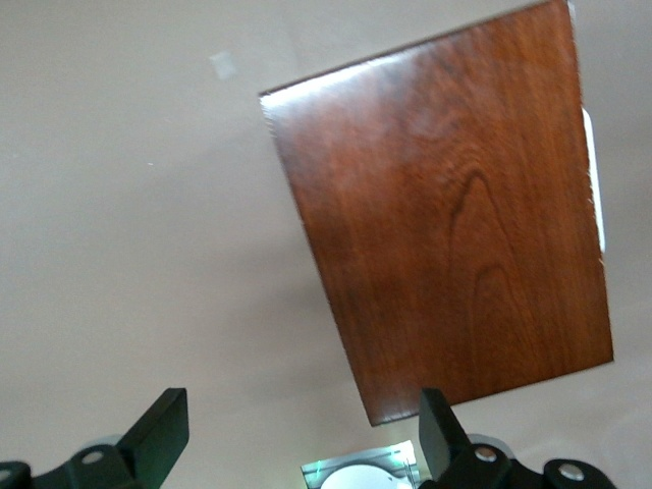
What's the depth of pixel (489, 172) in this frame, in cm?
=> 33.9 cm
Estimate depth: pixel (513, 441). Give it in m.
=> 0.670 m
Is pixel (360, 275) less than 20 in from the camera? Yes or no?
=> Yes
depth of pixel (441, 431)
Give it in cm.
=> 11.8 cm
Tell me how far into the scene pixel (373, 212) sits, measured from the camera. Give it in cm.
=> 34.9 cm
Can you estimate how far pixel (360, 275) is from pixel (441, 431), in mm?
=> 249 mm
